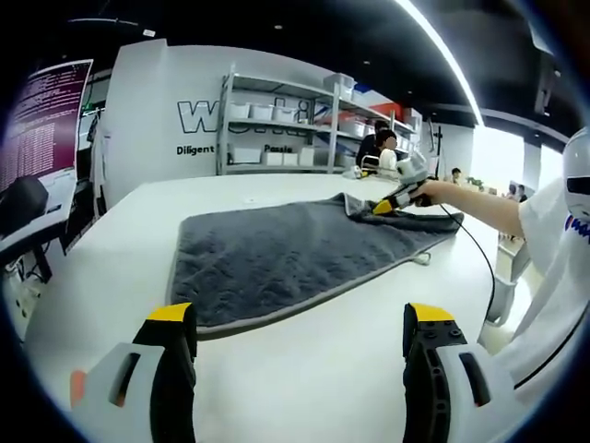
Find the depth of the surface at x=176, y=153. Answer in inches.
83.5 in
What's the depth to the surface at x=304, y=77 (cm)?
265.8 cm
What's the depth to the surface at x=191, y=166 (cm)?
230.3 cm
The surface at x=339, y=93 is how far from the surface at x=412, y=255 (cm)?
297.0 cm
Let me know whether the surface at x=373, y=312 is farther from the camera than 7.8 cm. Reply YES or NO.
YES
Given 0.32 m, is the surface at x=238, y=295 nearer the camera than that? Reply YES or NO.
YES
